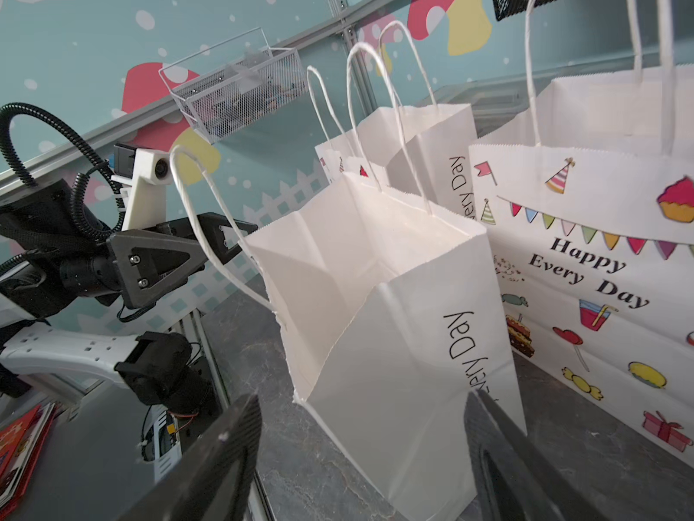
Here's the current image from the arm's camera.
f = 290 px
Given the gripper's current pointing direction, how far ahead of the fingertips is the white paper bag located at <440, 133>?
I'd say 31.0 centimetres.

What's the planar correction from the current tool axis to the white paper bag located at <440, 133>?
Shift 9.3 centimetres to the right and 5.1 centimetres up.

